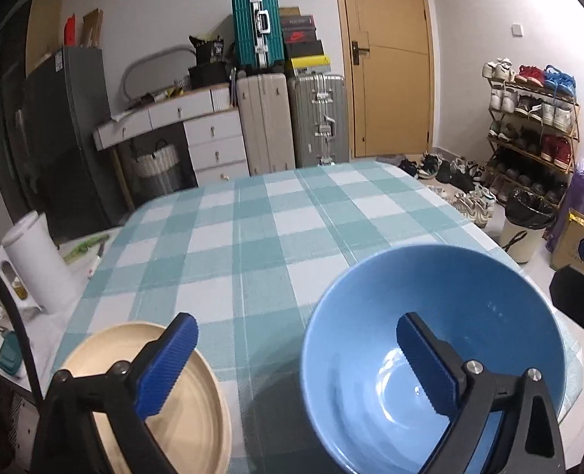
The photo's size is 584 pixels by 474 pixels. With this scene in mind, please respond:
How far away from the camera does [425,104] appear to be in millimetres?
1881

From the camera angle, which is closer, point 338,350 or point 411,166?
point 338,350

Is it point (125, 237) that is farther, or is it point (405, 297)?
point (125, 237)

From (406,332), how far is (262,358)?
0.527 ft

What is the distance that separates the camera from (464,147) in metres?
1.739

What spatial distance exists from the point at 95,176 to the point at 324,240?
169.1 centimetres

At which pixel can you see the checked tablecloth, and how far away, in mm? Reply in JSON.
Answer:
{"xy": [258, 238], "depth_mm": 383}

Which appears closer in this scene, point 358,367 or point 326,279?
point 358,367

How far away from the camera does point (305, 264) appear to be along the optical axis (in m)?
0.321

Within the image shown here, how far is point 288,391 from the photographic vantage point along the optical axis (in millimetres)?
184

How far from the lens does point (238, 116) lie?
4.316ft

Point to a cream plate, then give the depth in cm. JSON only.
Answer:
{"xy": [177, 419], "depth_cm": 15.0}

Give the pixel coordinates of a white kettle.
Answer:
(36,266)

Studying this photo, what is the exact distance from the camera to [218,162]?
4.724 ft

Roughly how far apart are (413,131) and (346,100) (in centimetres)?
109.8

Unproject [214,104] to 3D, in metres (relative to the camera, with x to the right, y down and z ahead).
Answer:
(-0.453, -0.777, 1.257)

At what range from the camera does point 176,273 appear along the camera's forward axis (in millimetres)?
330

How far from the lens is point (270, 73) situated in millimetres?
1240

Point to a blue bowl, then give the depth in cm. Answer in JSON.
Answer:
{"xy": [482, 305], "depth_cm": 14.9}

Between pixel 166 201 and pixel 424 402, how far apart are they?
62.8 centimetres

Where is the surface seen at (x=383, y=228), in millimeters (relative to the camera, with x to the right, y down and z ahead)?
(144, -14, 371)

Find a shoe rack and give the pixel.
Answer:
[533, 129]
